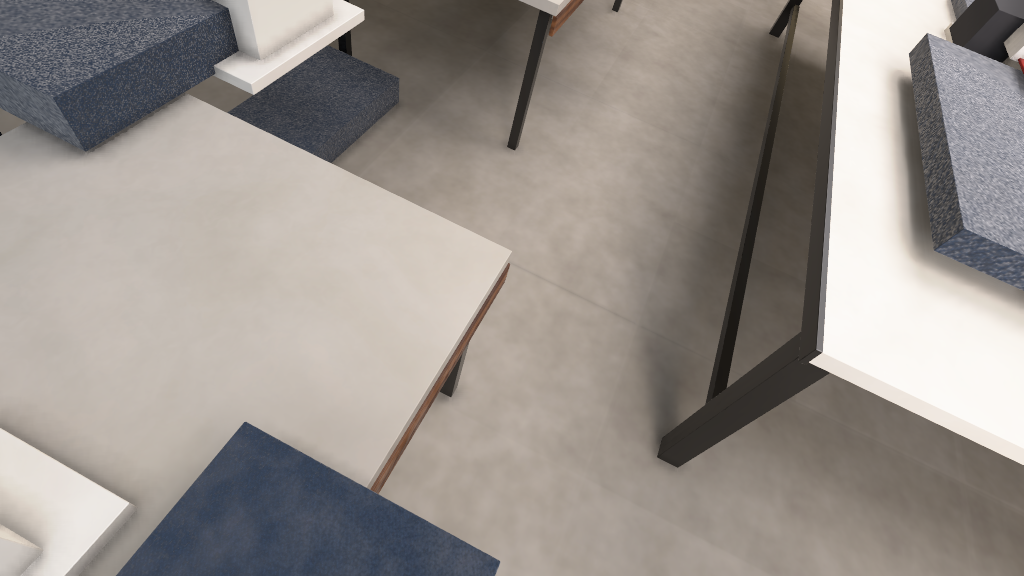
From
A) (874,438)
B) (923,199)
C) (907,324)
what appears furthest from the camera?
(874,438)

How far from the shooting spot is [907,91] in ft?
5.169

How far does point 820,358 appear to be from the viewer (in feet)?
3.011

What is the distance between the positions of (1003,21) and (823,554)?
5.641 ft

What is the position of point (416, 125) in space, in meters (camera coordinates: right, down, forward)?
(-0.414, -0.705, 2.219)

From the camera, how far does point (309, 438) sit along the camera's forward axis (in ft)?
2.518

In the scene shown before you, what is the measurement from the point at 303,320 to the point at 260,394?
0.141 meters

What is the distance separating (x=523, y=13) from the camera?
2.959m

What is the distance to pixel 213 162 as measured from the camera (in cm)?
103.2

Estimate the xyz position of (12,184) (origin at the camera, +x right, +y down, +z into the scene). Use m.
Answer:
(-0.891, -0.185, 0.913)

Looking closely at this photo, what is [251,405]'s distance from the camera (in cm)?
77.8

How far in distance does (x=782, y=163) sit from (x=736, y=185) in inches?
15.43

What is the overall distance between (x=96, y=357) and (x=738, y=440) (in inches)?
65.65

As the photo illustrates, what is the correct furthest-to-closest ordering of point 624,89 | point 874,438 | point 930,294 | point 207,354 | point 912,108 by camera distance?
point 624,89 → point 874,438 → point 912,108 → point 930,294 → point 207,354

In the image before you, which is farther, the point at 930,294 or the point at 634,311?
the point at 634,311

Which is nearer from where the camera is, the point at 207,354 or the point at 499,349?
the point at 207,354

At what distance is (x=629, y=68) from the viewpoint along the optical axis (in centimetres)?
284.3

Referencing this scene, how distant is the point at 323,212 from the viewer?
3.329 feet

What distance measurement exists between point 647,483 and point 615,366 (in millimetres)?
381

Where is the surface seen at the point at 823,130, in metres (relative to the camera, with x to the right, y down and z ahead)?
(0.855, -0.432, 1.405)

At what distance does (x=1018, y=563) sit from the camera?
5.264 feet

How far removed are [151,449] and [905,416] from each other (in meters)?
2.242

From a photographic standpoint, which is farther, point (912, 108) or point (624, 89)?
point (624, 89)
